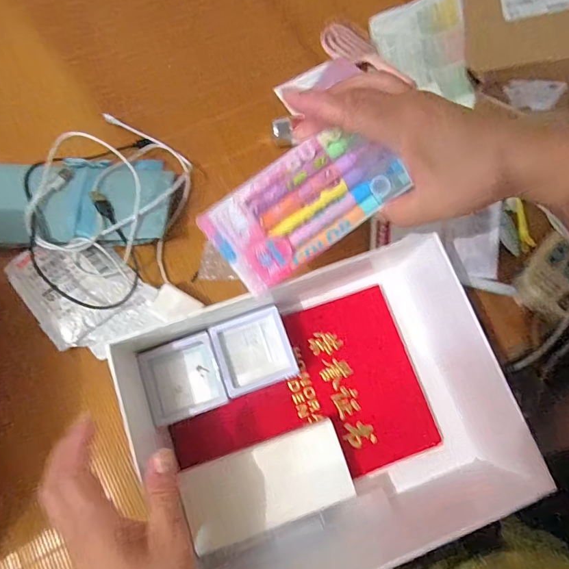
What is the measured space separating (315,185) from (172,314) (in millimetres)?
216

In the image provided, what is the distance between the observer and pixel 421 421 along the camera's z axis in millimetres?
409

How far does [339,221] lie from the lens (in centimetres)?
30.6

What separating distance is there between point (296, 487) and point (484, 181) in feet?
0.980

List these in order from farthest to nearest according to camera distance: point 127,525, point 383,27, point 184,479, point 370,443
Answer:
point 383,27 > point 370,443 > point 184,479 > point 127,525

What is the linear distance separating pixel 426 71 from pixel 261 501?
535 millimetres

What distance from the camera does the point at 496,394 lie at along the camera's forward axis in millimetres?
337

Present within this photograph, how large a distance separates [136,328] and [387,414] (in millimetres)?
280

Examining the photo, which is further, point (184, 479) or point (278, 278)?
point (184, 479)

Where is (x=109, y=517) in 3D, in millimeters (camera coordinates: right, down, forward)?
(-114, 151, 263)

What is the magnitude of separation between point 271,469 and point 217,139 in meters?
0.390

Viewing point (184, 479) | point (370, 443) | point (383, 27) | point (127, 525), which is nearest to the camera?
point (127, 525)

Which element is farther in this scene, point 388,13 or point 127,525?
point 388,13

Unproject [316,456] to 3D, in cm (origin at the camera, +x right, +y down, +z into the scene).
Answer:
(3.0, 16.0, 37.4)

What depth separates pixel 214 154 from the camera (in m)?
0.506

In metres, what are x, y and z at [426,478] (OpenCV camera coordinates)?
(0.143, 0.196, 0.403)

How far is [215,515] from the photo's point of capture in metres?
0.362

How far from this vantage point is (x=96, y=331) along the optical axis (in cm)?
42.3

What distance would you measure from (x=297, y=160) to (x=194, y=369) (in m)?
0.217

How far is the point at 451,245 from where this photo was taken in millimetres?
458

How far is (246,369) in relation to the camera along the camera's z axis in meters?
0.383

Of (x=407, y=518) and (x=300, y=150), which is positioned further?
(x=407, y=518)

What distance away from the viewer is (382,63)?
53.2cm
